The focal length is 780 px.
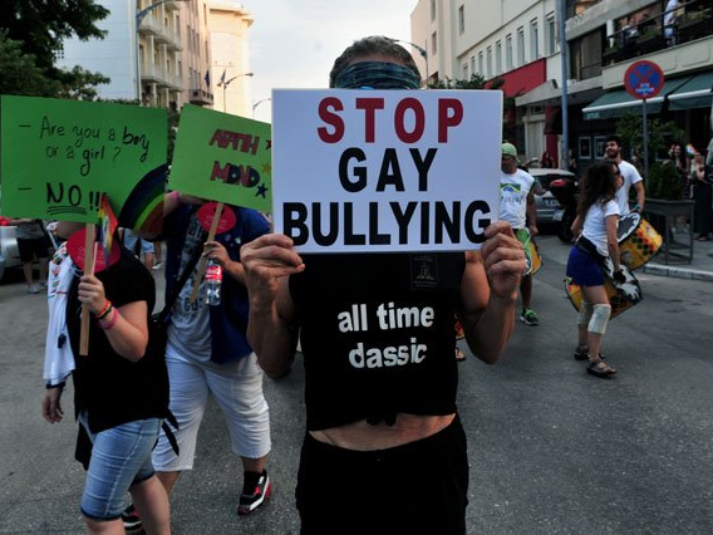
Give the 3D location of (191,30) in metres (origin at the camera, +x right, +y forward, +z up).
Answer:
(-14.23, 66.80, 20.39)

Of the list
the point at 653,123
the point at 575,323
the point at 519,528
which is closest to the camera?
the point at 519,528

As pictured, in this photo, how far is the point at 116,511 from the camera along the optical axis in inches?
112

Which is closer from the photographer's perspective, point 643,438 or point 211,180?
point 211,180

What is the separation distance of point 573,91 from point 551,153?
4758 mm

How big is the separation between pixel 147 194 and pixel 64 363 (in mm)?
721

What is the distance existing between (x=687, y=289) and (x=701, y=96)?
32.3ft

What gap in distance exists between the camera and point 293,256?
1.94 meters

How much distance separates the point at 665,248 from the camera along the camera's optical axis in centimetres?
1269

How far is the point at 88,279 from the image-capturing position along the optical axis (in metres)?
2.62

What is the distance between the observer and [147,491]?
3.04m

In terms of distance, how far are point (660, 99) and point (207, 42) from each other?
64.5 metres

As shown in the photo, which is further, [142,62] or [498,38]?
[142,62]

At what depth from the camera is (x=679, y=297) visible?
9975 millimetres

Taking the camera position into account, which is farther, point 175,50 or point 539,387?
point 175,50

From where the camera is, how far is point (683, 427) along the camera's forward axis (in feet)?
16.5

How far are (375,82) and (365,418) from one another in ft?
2.98

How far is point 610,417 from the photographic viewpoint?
528 centimetres

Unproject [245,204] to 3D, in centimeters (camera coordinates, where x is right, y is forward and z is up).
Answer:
(-47, 327, 27)

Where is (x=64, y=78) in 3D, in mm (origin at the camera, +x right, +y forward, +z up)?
(-9451, 25036, 6117)

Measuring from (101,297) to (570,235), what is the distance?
1496 centimetres

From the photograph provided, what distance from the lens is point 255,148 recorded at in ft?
10.8

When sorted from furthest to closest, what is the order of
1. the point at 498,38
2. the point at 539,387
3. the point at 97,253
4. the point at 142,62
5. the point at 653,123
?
the point at 142,62, the point at 498,38, the point at 653,123, the point at 539,387, the point at 97,253
